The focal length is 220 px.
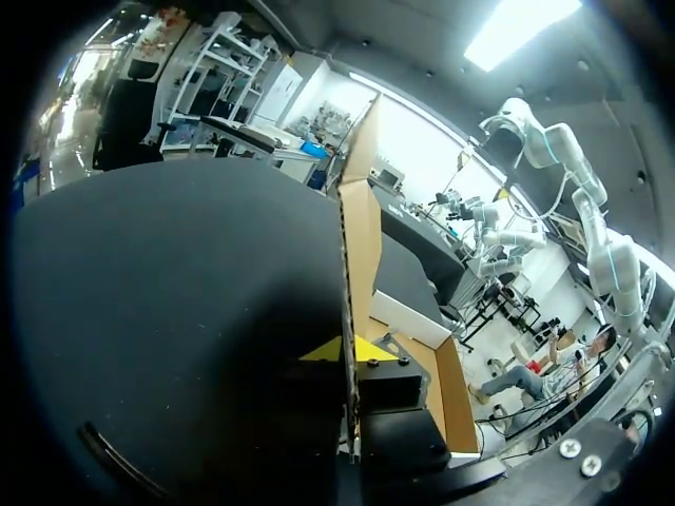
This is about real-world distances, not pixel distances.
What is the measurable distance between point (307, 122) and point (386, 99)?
1.74 meters

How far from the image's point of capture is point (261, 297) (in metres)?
0.23

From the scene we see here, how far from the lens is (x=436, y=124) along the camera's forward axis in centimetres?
370.7

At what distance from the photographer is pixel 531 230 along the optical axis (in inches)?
43.51

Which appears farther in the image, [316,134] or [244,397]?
[316,134]

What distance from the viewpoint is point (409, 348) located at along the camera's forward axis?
0.28 meters

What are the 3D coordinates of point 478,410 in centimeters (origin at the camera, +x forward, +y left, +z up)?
(130.2, -109.5, -125.7)

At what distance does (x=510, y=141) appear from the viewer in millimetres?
300

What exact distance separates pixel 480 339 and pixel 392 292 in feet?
9.46

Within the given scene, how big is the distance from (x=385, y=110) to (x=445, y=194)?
3.11 metres

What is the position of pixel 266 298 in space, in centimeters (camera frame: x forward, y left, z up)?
(22.9, 8.9, -4.2)

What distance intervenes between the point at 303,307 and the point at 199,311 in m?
0.12

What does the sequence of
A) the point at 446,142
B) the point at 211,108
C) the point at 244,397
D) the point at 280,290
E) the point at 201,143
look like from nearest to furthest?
1. the point at 244,397
2. the point at 280,290
3. the point at 211,108
4. the point at 201,143
5. the point at 446,142

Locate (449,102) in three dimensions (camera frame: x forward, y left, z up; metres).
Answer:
(3.140, -1.970, 3.050)

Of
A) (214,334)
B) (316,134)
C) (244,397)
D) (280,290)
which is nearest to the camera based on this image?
(244,397)

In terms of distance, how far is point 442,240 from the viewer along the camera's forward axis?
1529 mm

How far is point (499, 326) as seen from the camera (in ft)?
11.70

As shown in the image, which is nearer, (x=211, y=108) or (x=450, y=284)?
(x=450, y=284)

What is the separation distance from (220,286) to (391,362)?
194 mm

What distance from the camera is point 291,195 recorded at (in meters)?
0.55

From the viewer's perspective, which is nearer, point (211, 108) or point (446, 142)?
point (211, 108)

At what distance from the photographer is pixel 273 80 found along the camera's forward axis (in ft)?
8.43

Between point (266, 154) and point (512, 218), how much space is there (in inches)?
80.36
